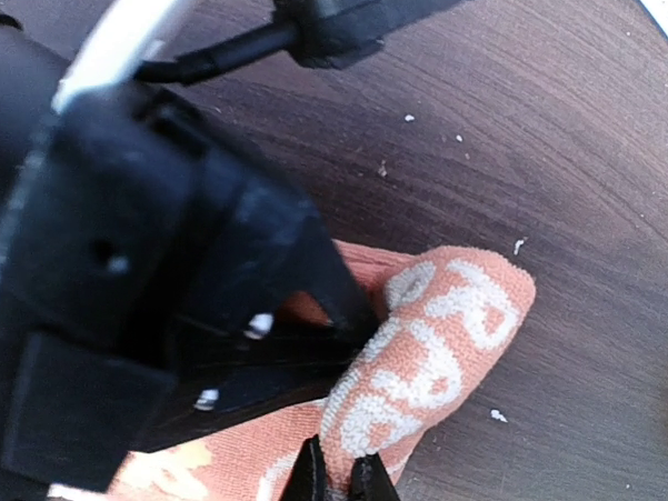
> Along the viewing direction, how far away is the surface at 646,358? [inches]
5.2
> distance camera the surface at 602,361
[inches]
5.2
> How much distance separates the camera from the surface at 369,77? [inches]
5.7
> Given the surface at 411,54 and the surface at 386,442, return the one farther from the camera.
surface at 411,54
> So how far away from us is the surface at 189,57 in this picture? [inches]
2.4
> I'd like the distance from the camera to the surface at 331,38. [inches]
2.3
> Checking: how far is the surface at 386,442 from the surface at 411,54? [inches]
5.8
